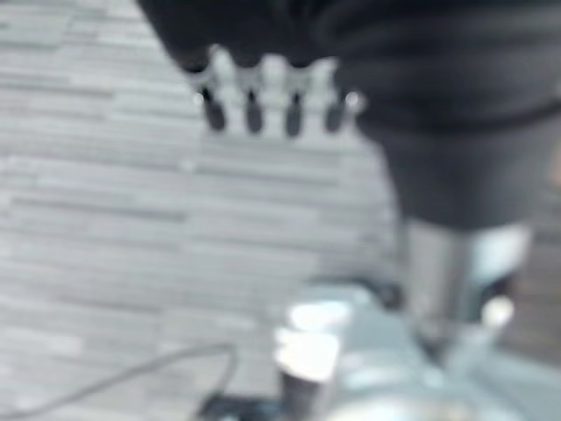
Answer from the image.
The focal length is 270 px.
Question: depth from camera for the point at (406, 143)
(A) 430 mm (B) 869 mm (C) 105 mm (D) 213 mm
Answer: C

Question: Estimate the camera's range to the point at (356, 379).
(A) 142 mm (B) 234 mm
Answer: B

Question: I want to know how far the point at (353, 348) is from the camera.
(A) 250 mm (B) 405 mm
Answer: A

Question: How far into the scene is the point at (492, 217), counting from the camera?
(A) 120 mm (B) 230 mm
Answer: A

